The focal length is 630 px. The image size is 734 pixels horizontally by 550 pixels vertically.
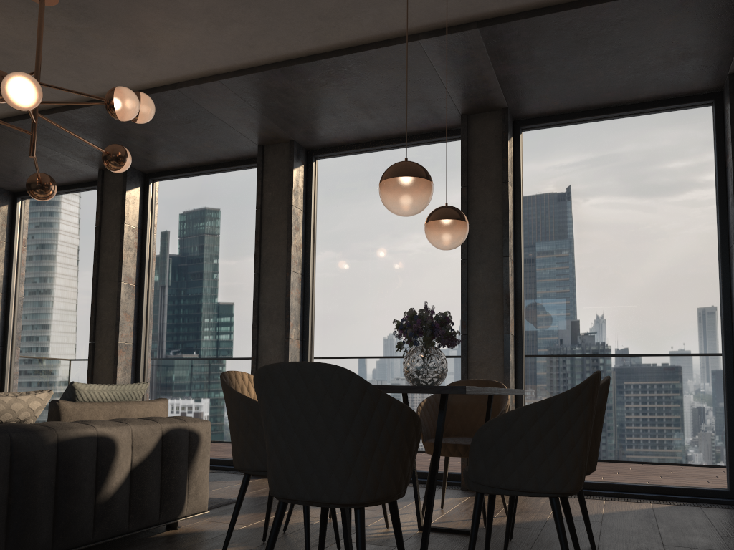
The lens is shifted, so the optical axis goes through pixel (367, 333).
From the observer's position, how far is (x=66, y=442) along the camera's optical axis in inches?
102

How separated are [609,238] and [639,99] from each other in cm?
108

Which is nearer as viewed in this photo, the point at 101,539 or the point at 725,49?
the point at 101,539

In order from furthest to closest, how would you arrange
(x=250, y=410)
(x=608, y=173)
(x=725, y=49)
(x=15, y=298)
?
(x=15, y=298) > (x=608, y=173) > (x=725, y=49) > (x=250, y=410)

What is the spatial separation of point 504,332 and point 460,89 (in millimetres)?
1859

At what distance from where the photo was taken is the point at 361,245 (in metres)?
5.70

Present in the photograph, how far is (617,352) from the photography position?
483cm

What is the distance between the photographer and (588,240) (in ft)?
16.3

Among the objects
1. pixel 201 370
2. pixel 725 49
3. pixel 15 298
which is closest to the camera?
pixel 725 49

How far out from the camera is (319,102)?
4983 millimetres

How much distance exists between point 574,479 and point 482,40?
3026 millimetres

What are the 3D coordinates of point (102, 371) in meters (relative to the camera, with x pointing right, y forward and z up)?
(-2.64, 6.33, -0.38)

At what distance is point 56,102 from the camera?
364 centimetres

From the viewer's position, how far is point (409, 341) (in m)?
2.98

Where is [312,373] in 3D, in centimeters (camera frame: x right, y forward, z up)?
(-17, 194, -12)

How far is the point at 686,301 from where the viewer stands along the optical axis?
4683 mm

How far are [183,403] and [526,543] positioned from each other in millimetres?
4080

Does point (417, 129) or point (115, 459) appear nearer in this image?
point (115, 459)

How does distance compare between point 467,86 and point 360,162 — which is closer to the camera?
point 467,86

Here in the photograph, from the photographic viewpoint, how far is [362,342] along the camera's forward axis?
5616mm

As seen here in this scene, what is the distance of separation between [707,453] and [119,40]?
4981 millimetres

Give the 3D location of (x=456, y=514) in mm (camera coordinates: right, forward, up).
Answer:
(553, 3891, -1117)

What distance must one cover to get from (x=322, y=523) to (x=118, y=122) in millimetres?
4391
